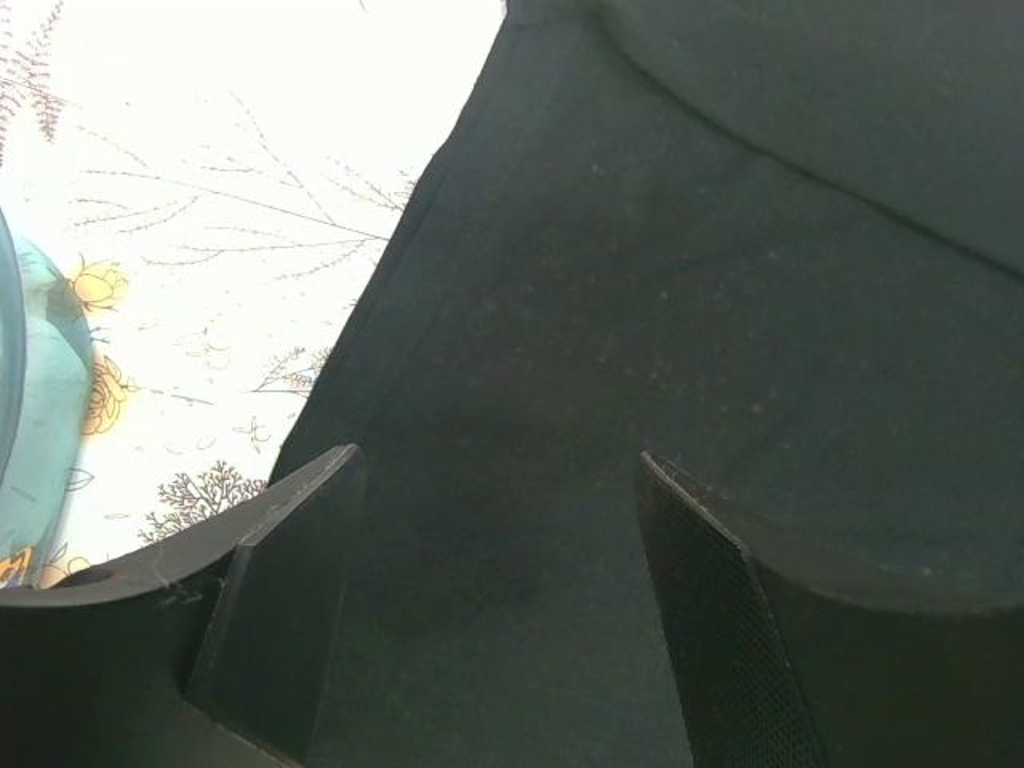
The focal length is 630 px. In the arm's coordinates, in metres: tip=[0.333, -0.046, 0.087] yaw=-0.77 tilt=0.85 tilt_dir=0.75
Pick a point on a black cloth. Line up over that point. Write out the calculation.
Black cloth: pixel (642, 256)
Spot straight below the gripper: (484, 435)
Gap right in the picture ~ 0.055 m
Gap up in the picture ~ 0.063 m
Picture right, in the arm's axes = (cos(yaw), sin(yaw)) = (cos(-0.77), sin(-0.77)) = (0.718, -0.696)
Picture up, in the arm's axes = (-sin(yaw), cos(yaw)) = (0.696, 0.718)
Move = gap right * picture right + gap up * picture up = 0.055 * (0.718, -0.696) + 0.063 * (0.696, 0.718) = (0.083, 0.007) m
New position = tip + move = (0.333, -0.046) + (0.083, 0.007) = (0.416, -0.039) m
Distance to move = sqrt(0.083**2 + 0.007**2) = 0.083 m
Lined up before the move (within 0.02 m)? 0.083 >= 0.02, so no
